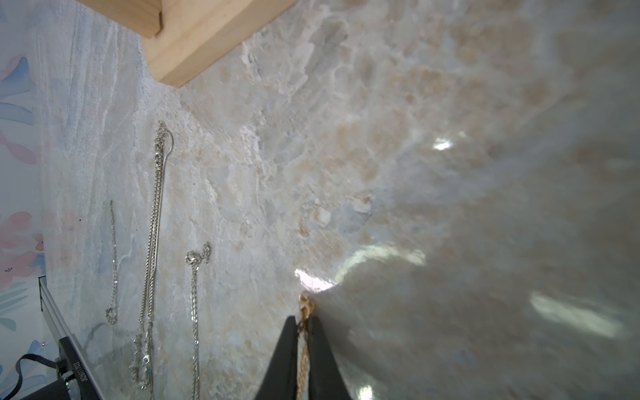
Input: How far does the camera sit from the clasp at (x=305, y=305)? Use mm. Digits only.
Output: 98
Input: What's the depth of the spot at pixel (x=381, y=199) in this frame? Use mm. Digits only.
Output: 79
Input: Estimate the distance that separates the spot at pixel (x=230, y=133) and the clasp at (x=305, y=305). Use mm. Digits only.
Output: 88
